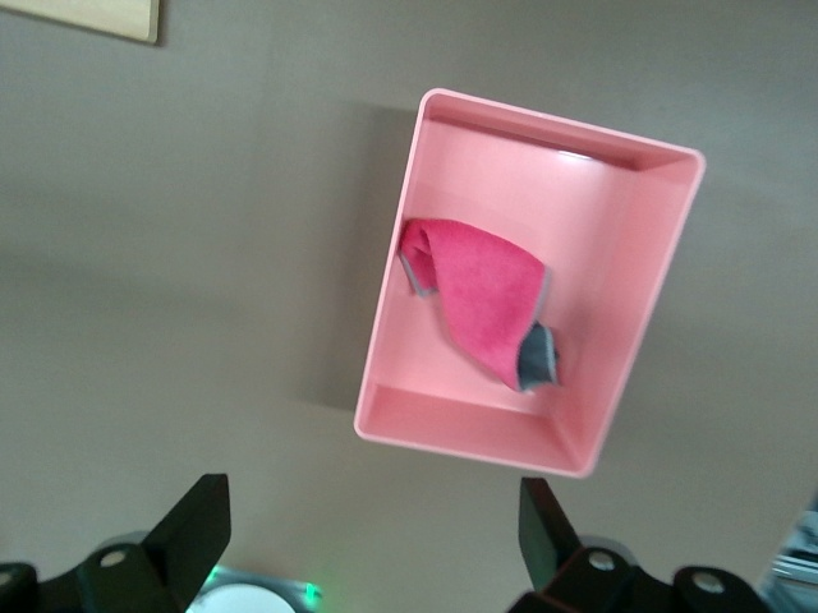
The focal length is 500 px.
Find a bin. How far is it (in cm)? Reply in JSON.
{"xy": [637, 263], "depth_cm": 47.5}
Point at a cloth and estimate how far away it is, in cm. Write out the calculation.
Pixel: (479, 305)
Edges: (451, 340), (522, 248)
Size in the image = √((522 − 451)² + (340 − 248)²) = 116 px
Physical size ≈ 12.0 cm
Depth = focal length × physical size / size in the image = 500 × 12.0 / 116 = 51.7 cm
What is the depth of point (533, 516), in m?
0.130
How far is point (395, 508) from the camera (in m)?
0.625
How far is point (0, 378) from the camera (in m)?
0.567
